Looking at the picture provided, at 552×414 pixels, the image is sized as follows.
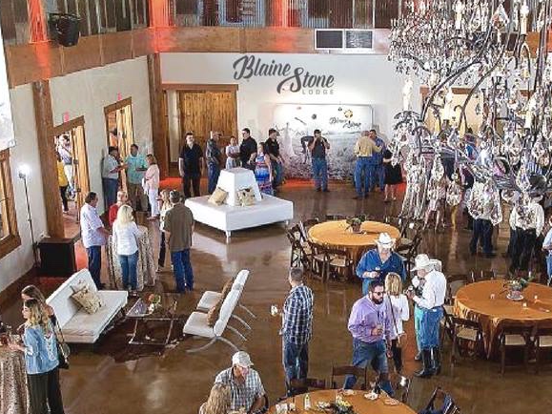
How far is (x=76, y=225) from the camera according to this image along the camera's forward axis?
44.3 ft

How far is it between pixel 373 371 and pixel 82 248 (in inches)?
248

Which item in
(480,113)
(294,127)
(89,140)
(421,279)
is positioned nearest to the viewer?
(480,113)

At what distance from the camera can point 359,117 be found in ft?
54.4

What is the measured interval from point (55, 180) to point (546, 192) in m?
8.61

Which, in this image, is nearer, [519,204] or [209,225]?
[519,204]

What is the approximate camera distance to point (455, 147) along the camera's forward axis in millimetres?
5025

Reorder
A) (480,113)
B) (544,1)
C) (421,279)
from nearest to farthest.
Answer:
(544,1)
(480,113)
(421,279)

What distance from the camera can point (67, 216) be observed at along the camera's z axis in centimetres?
1405

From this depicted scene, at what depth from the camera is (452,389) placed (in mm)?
7439

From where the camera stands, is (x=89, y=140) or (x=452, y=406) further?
(x=89, y=140)

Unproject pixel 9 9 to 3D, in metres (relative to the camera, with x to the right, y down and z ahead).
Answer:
(-3.64, -2.71, 10.19)

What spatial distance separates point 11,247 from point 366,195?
7.40 metres

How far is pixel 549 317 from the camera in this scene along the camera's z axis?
756 centimetres

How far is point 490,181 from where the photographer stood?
15.3ft

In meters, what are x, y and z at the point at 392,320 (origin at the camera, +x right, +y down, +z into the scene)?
(1.17, 1.14, 7.15)

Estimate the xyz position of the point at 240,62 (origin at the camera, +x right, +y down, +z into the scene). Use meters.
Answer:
(-0.80, -3.34, 16.65)

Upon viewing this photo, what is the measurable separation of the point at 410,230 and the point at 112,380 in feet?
21.3

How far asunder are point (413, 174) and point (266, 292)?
17.1 ft

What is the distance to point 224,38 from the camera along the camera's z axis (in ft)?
53.9

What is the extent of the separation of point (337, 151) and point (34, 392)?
35.8 ft

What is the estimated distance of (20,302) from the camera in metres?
10.2

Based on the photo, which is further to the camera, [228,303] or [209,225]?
[209,225]
